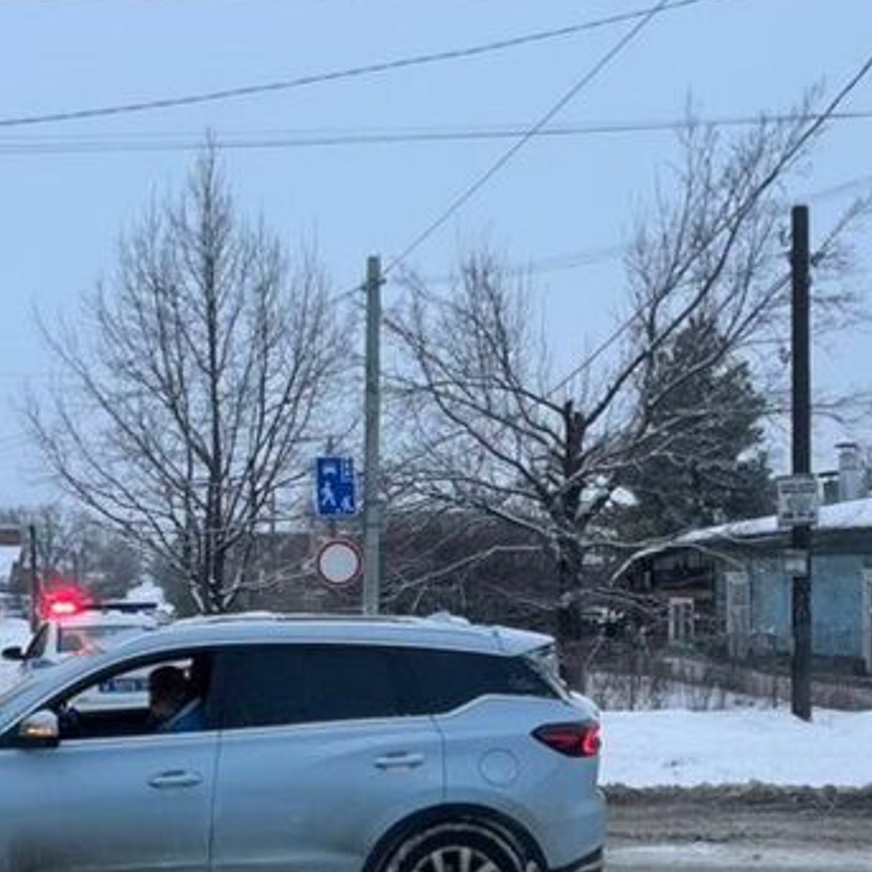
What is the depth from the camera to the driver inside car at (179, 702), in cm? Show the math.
Edges: (175, 665), (175, 732)
True size across the line of sight ≈ 30.7 cm
Size in the image = 732 − 665 = 67 px
Focal length ≈ 1520 px
Distance = focal length × true size ÷ size in the image = 1520 × 30.7 ÷ 67 = 696.5 cm
